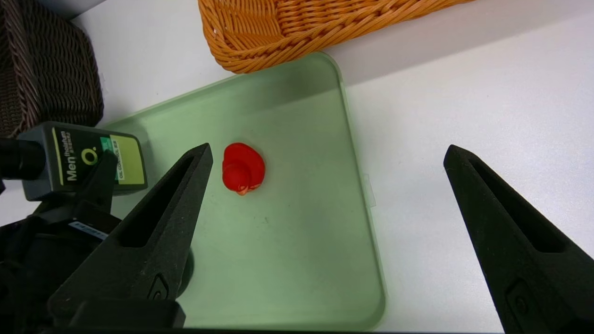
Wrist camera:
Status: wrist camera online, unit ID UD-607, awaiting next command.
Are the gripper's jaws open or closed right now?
The gripper is open, with a wide gap between its two black jaws.

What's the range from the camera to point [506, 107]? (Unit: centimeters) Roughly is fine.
25 centimeters

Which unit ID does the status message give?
The unit ID is UD-607.

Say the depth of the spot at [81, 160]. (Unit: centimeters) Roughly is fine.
28 centimeters

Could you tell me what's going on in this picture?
A black gripper is held over a white surface with a pale green tray on it. A small, shiny red object sits in the tray, and a dark box with "Men" printed on it is at the left. An orange-brown woven basket and a dark brown one are near the top edge.

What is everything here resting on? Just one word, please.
Table

